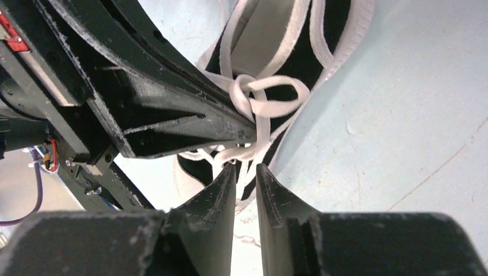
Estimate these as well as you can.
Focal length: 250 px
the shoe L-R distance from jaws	0.023 metres to the right.
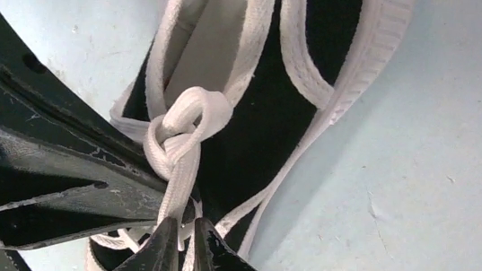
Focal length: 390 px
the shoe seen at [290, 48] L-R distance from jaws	0.031 metres to the right.
